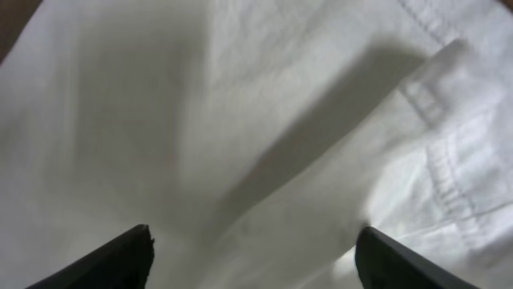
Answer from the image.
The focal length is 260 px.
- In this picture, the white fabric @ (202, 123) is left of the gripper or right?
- Left, as far as I can tell.
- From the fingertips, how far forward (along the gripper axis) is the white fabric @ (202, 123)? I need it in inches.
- 2.0 in from the fingertips.
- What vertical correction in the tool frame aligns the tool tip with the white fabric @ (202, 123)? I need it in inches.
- Offset is 1.0 in up.
